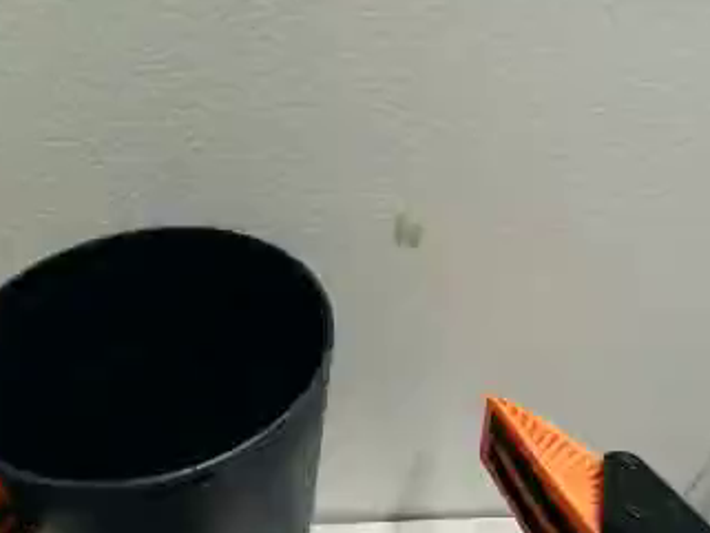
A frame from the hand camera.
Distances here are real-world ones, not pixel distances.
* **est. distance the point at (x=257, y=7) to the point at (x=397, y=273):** 9.3 cm
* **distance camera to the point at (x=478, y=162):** 16.7 cm
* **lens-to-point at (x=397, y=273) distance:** 18.4 cm
